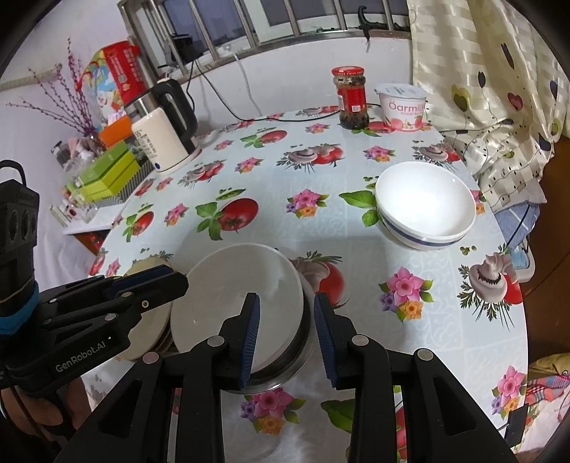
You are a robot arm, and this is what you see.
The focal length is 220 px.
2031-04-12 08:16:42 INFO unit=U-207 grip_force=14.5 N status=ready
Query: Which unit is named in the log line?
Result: U-207
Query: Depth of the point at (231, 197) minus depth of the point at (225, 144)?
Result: -6.4 inches.
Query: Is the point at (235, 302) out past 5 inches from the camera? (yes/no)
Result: Yes.
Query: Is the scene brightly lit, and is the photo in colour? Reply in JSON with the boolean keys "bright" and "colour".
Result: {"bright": true, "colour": true}
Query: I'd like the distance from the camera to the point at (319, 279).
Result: 8.9 inches.
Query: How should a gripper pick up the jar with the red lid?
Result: Gently around its sides, keeping it upright.
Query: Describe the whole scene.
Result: A table by a window is covered with a cloth printed with flowers, fruit and vegetables. White bowls, a jar with a red lid and a small tub stand on it, with a kettle near the back and a patterned curtain on the right. Part of a black gripper reaches in from the left and bottom.
